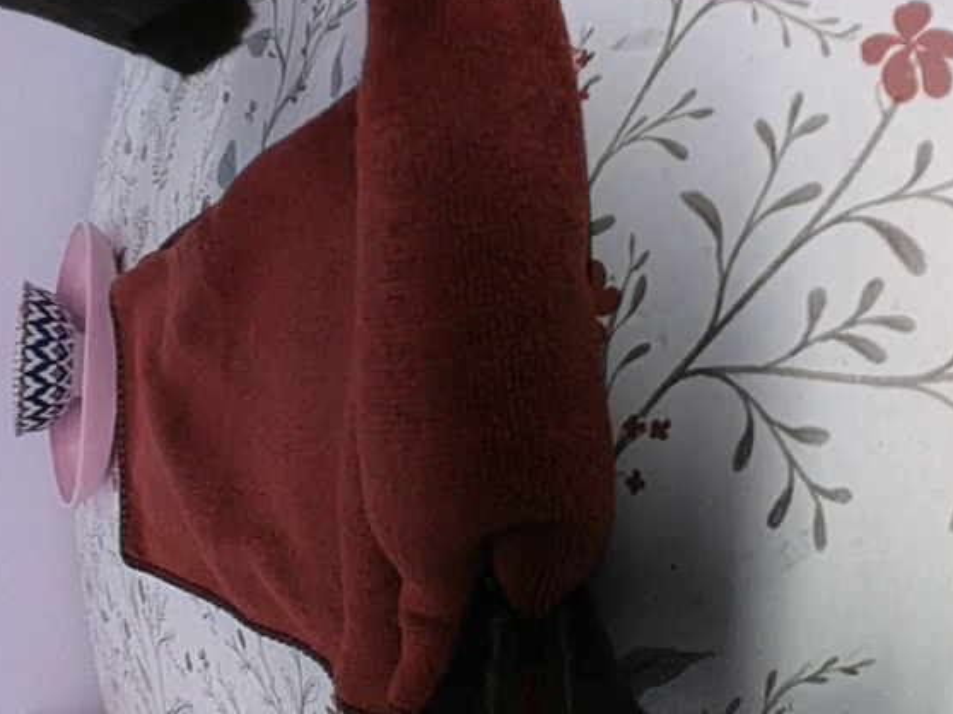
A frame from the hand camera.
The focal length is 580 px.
Could you tell me how far to the left or right the red-brown towel at <339, 518> is from the fingers?
a) 4.4 centimetres right
b) 4.4 centimetres left
Answer:
b) 4.4 centimetres left
Robot self-check: advance 1 centimetre in gripper direction; still short of the red-brown towel at <339, 518>?
a) Yes
b) No
Answer:
a) Yes
